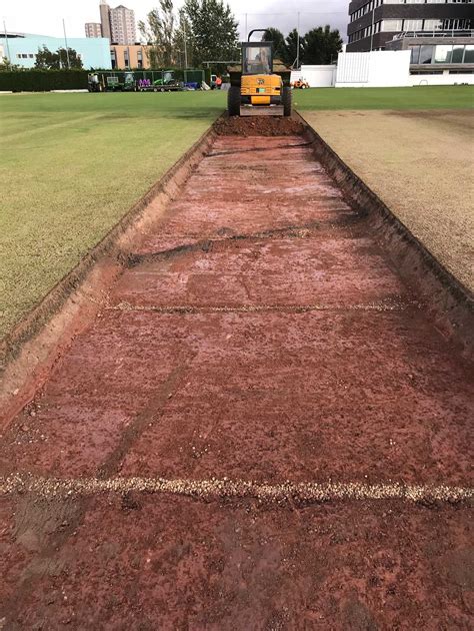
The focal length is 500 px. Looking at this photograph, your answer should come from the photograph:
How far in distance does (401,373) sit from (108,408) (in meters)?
1.81

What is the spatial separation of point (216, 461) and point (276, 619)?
0.82m

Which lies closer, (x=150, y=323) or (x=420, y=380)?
(x=420, y=380)

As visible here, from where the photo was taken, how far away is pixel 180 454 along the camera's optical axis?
98.0 inches

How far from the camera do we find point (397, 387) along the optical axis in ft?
9.84

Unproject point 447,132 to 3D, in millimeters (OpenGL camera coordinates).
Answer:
(5524, 4815, -13078)

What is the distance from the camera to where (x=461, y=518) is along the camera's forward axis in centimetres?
212

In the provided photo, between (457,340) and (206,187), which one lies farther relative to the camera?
(206,187)

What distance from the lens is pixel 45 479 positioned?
2.35 meters

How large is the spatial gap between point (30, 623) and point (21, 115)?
22672mm

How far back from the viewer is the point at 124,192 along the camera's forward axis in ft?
22.9

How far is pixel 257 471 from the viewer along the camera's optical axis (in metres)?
2.37

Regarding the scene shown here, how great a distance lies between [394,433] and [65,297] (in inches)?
103

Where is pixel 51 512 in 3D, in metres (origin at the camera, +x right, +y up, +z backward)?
(-0.81, -0.86, -2.18)

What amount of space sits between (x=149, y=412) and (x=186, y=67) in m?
71.8

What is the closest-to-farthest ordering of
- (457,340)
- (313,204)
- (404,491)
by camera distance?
(404,491)
(457,340)
(313,204)

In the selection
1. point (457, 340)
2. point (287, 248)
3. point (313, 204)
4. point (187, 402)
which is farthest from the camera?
point (313, 204)

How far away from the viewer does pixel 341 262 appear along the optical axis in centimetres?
503

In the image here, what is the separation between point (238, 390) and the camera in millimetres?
3004

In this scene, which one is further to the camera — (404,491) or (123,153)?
(123,153)

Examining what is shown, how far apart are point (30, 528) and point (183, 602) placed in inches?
29.7

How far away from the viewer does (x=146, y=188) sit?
23.6ft

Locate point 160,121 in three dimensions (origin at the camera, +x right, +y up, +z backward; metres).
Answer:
(-2.60, 6.60, -16.91)
